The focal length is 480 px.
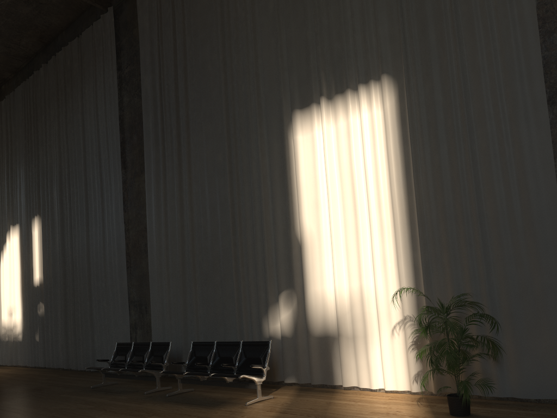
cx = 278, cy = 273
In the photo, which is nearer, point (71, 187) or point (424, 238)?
point (424, 238)

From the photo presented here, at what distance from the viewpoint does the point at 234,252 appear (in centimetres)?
854

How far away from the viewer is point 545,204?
539 cm

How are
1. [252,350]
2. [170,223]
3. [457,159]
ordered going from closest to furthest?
[457,159] < [252,350] < [170,223]

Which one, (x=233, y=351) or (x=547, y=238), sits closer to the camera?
(x=547, y=238)

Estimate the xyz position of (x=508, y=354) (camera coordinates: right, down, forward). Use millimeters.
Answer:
(2712, 954, 5642)

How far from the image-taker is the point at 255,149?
8.30 meters

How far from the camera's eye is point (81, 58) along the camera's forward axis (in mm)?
12297

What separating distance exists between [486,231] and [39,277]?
12.2m

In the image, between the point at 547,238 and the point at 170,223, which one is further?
the point at 170,223

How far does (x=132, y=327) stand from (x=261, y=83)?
607cm

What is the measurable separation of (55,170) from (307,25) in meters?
8.76

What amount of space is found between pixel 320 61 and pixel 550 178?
3804 millimetres

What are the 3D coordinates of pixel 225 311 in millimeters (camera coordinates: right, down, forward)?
(-965, 690, 8700)

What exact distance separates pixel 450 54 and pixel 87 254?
30.6 ft

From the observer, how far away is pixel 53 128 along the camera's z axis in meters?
13.3

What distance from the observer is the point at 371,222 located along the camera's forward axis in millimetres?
6760

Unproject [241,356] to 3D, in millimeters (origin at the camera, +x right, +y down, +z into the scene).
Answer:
(-571, 1272, 7321)

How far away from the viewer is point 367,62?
270 inches

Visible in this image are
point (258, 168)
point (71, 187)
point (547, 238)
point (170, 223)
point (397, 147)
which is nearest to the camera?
point (547, 238)

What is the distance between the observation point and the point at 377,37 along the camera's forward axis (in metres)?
6.75

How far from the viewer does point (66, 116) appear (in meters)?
12.8

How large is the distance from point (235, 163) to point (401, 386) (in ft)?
15.5
